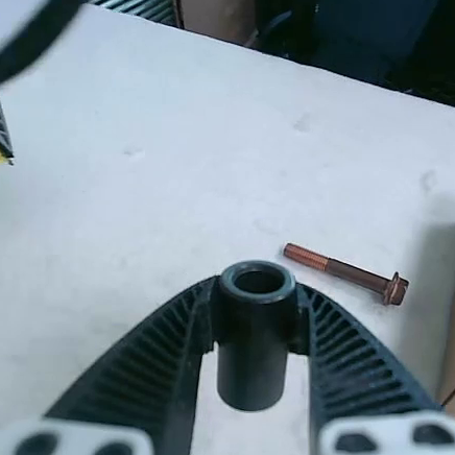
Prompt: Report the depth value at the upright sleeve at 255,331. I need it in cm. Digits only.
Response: 12.1

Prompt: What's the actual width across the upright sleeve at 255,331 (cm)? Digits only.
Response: 2.1

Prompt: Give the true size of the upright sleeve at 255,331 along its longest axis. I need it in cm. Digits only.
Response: 4.3

